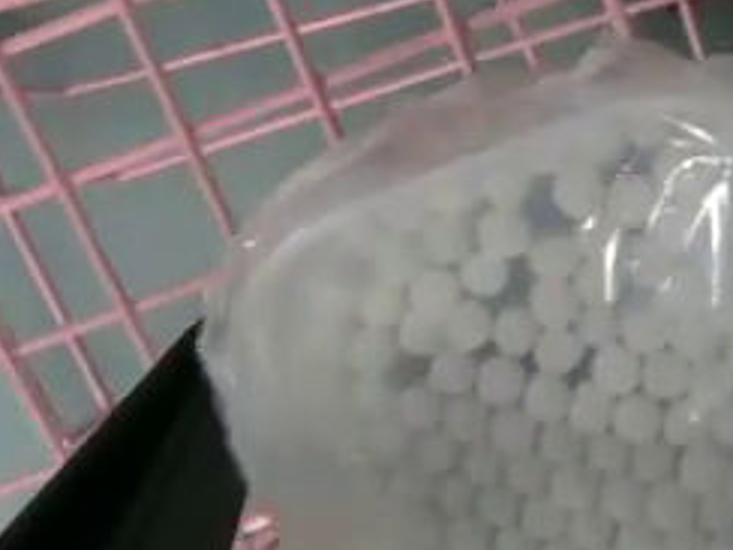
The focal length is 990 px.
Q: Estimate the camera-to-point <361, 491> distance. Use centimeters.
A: Approx. 9.1 centimetres.
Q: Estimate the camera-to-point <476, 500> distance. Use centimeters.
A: Approx. 8.9 centimetres.
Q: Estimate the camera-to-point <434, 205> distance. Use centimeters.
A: Approx. 8.6 centimetres.
